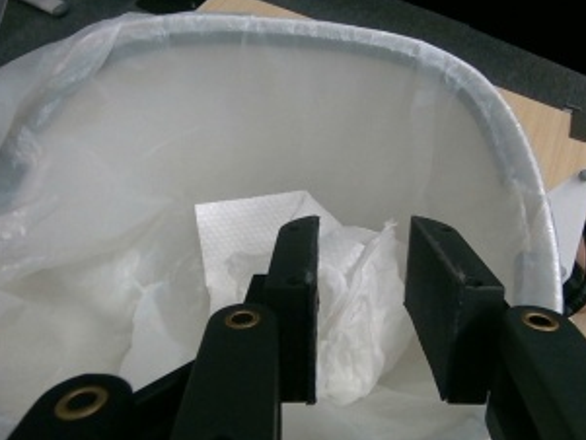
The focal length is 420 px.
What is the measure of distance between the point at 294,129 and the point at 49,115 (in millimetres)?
113

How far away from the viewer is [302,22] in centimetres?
19.4

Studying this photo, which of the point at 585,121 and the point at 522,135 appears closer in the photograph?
the point at 522,135

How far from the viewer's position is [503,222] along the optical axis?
15.8 centimetres

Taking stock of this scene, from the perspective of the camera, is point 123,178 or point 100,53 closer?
point 100,53

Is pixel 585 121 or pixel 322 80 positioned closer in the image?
pixel 322 80

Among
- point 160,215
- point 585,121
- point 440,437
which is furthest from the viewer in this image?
point 585,121

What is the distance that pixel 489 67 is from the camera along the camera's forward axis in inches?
52.56

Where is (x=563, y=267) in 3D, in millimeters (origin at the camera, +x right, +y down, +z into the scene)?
(144, 25, 214)

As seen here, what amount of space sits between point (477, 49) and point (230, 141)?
1403 millimetres

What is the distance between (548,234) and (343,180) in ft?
0.425

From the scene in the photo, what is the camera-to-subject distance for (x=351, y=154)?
0.236 metres

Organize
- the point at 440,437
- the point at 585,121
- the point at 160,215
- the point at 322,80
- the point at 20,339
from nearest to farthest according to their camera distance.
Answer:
the point at 440,437, the point at 20,339, the point at 322,80, the point at 160,215, the point at 585,121

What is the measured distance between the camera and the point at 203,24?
0.195 m

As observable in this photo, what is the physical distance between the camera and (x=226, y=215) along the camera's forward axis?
0.261 meters

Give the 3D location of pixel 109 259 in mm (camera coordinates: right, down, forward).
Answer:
(-92, 20, 221)

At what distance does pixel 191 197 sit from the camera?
10.12 inches

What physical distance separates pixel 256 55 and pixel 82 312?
14.7cm

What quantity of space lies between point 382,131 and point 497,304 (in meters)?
0.157

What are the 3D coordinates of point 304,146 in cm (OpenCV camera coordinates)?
(0.7, -4.1, 23.9)

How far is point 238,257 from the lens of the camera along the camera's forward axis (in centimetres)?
25.8

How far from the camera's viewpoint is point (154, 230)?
25.1 centimetres

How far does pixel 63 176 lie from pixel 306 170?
0.125m
